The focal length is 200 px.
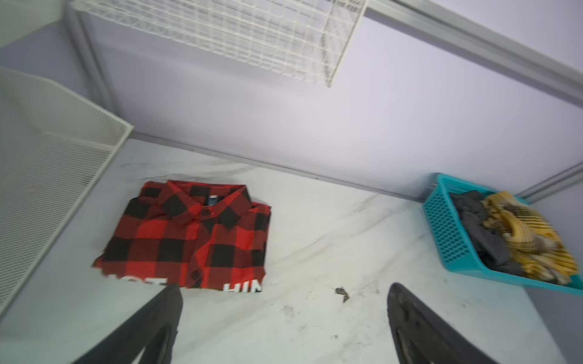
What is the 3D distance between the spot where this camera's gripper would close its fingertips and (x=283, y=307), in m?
0.337

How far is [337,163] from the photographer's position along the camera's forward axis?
57.9 centimetres

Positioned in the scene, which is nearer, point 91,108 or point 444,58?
point 91,108

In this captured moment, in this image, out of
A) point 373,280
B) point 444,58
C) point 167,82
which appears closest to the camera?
point 444,58

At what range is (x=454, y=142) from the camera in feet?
1.688

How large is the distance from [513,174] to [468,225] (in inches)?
10.75

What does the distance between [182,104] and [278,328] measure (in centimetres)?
46.7

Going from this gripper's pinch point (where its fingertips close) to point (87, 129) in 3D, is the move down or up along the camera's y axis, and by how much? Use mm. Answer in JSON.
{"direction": "up", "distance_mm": 112}

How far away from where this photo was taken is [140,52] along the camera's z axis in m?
0.378

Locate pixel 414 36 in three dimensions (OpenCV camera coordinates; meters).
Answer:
(0.216, -0.227, 0.347)

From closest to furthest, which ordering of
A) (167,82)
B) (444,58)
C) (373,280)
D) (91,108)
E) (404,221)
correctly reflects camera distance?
(91,108) < (444,58) < (167,82) < (373,280) < (404,221)

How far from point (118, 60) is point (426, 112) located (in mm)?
638

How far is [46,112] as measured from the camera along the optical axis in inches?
10.10

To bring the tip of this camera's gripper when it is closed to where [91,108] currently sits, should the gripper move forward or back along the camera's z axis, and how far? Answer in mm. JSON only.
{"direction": "forward", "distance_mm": 161}

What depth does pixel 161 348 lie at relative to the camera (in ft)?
0.264

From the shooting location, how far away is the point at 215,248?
1.181ft

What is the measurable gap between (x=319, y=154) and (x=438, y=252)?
42.0 cm

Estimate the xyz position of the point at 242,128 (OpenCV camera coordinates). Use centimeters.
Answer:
(-11.2, -11.5, 50.0)

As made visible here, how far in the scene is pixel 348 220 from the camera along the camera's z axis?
0.541 m

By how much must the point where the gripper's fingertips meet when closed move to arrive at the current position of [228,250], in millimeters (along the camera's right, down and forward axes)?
(-106, 69, 273)

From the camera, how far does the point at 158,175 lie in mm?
458

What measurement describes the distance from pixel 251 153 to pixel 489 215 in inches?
27.53

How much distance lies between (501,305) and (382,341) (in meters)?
0.397

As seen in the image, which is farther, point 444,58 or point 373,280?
point 373,280

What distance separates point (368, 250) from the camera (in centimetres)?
50.8

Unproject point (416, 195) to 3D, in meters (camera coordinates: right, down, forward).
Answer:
(0.425, 0.050, 0.678)

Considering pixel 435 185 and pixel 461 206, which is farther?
pixel 435 185
